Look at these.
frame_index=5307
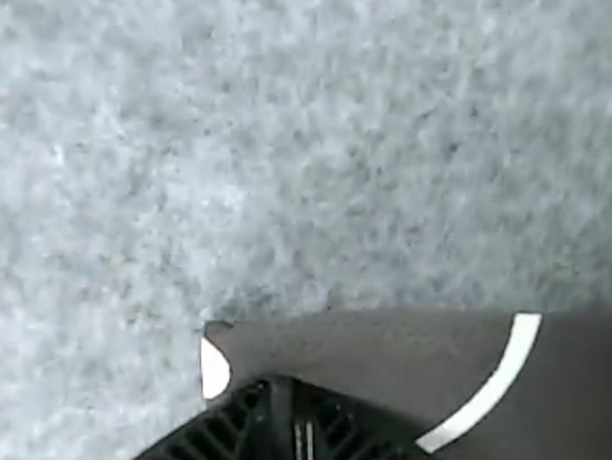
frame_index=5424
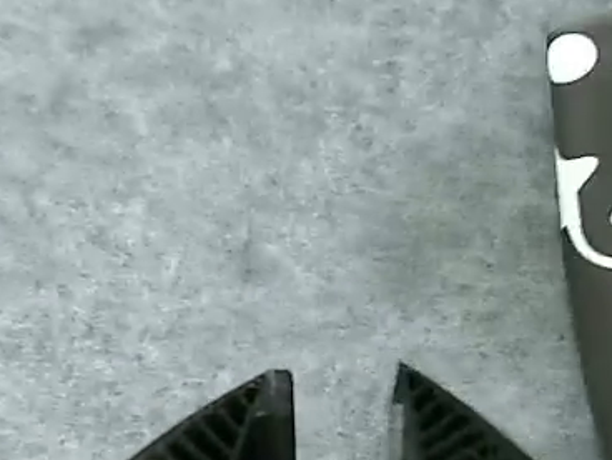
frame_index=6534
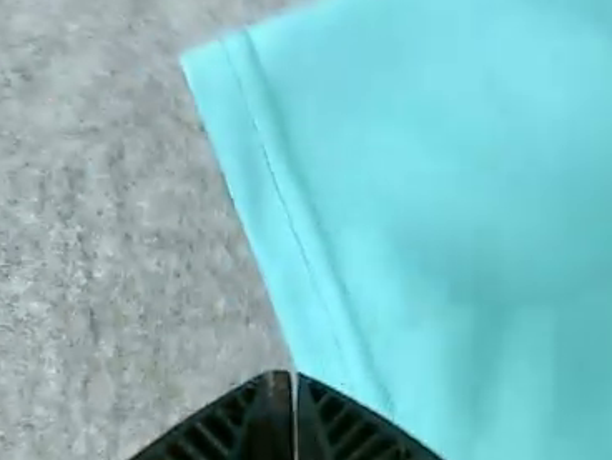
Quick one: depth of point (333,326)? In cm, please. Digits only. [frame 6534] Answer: 20.0
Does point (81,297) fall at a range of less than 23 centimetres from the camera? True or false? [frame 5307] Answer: True.
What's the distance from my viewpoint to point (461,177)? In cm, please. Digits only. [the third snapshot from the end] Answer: 11.1
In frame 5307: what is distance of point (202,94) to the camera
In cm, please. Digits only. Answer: 10.8
